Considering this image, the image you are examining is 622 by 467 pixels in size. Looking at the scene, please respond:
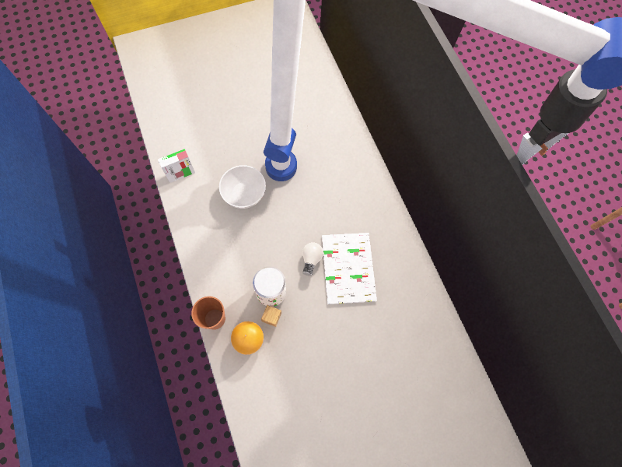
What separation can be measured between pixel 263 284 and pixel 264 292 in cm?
1.8

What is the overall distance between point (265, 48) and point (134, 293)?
3.742ft

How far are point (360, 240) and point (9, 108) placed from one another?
3.436ft

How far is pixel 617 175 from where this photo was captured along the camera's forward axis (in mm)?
2253

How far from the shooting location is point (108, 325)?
1460mm

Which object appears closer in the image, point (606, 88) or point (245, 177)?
point (606, 88)

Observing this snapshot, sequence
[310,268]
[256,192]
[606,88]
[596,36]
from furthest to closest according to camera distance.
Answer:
[256,192] > [310,268] > [606,88] > [596,36]

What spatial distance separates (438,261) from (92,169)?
1.46 m

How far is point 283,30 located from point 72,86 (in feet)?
6.59

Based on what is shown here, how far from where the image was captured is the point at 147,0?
1.31m

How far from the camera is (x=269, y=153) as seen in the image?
3.659 feet

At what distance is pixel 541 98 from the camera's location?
239.4 cm

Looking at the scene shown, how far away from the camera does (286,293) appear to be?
113.1 centimetres

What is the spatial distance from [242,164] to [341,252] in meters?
0.37

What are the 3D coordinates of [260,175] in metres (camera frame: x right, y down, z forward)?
(-0.131, -0.152, 1.187)

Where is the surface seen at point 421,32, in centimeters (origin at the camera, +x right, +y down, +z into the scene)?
(24.9, -45.6, 102.8)

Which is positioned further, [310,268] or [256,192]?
[256,192]

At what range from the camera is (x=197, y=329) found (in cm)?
192.7

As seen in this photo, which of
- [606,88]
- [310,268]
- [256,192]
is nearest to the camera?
[606,88]

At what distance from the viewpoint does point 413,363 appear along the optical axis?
1085mm

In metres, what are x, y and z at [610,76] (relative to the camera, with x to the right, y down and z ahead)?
(0.423, -0.221, 0.640)

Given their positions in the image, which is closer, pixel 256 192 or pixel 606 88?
pixel 606 88

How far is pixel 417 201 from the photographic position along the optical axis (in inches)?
53.78
